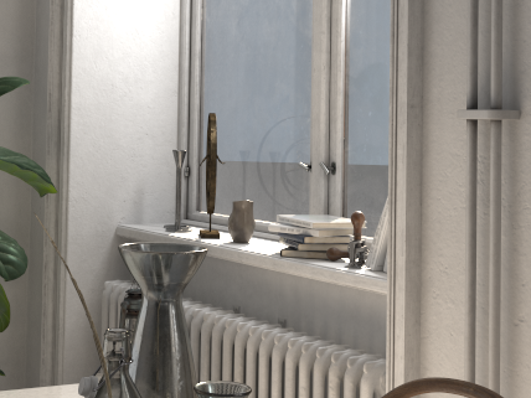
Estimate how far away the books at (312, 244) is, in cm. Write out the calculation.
Opposite edges: (283, 243), (348, 243)
Real span ≈ 19.6 cm
Span in pixels = 348 − 283 = 65 px
Focal length ≈ 1100 px
Distance from the camera = focal length × real span ÷ span in pixels = 1100 × 19.6 ÷ 65 = 331.7 cm
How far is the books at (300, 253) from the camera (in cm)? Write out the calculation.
Opposite edges: (280, 252), (326, 255)
Real span ≈ 13.9 cm
Span in pixels = √((326 − 280)² + (255 − 252)²) = 46 px
Distance from the camera = focal length × real span ÷ span in pixels = 1100 × 13.9 ÷ 46 = 332.4 cm
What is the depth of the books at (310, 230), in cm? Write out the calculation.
Opposite edges: (267, 229), (351, 233)
Real span ≈ 25.1 cm
Span in pixels = √((351 − 267)² + (233 − 229)²) = 84 px
Distance from the camera = focal length × real span ÷ span in pixels = 1100 × 25.1 ÷ 84 = 328.7 cm
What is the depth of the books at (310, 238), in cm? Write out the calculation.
Opposite edges: (280, 238), (351, 240)
Real span ≈ 21.5 cm
Span in pixels = √((351 − 280)² + (240 − 238)²) = 71 px
Distance from the camera = focal length × real span ÷ span in pixels = 1100 × 21.5 ÷ 71 = 333.1 cm
